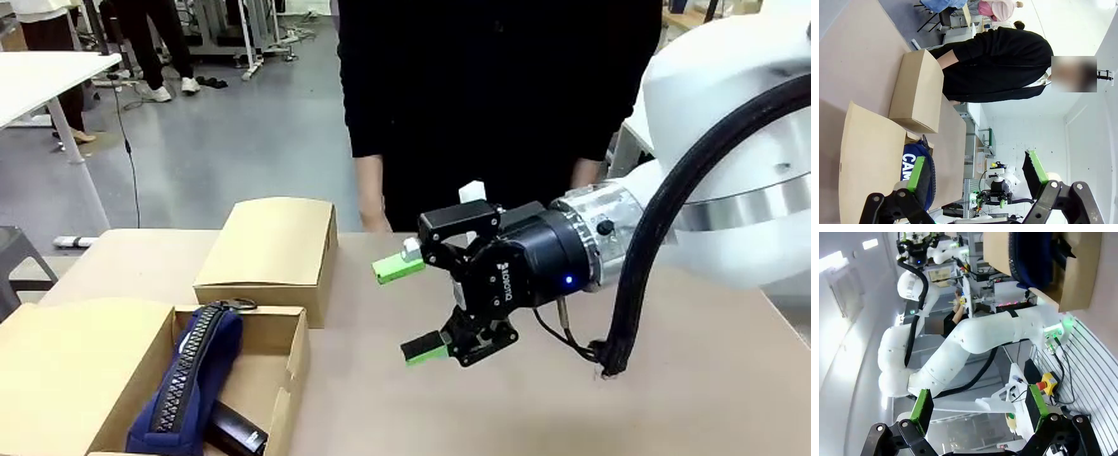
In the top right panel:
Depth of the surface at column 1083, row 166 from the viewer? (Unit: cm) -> I'd estimate 270.5 cm.
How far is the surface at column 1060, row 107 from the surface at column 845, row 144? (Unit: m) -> Straight line: 3.925 m.
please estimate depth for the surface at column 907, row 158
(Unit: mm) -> 426 mm from the camera.
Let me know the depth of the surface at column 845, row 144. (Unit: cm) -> Estimated at 21.8 cm.
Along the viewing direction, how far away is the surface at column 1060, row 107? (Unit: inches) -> The depth is 134.4 in.
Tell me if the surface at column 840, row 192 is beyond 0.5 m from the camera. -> no
